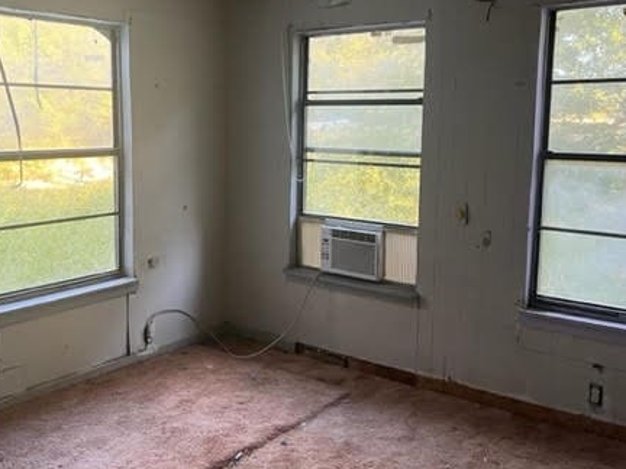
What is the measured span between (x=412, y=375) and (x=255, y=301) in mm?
1258

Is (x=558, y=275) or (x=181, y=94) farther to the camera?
(x=181, y=94)

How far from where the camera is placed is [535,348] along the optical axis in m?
3.78

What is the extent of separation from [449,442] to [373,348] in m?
0.97

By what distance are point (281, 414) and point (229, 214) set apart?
5.54 ft

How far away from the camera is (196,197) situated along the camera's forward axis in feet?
15.4

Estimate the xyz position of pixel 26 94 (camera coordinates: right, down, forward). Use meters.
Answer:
(-1.58, -0.77, 3.60)

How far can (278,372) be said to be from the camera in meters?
4.35

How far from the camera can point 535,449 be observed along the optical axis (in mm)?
3478

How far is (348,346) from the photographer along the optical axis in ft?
14.7

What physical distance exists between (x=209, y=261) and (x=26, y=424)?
5.80 feet

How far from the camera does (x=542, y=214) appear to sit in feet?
12.2

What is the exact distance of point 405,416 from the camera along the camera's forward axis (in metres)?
3.80

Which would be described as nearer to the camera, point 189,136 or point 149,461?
point 149,461

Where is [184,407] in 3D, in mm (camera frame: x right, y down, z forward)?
(-715, 960, 3783)

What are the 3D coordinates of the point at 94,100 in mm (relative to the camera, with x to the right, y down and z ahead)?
(-1326, -814, 3994)

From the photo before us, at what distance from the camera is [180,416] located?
367cm

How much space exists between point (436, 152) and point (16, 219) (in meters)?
2.41

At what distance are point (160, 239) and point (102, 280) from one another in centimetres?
48

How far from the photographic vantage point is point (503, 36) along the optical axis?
3.63 metres

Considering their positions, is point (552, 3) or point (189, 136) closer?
point (552, 3)
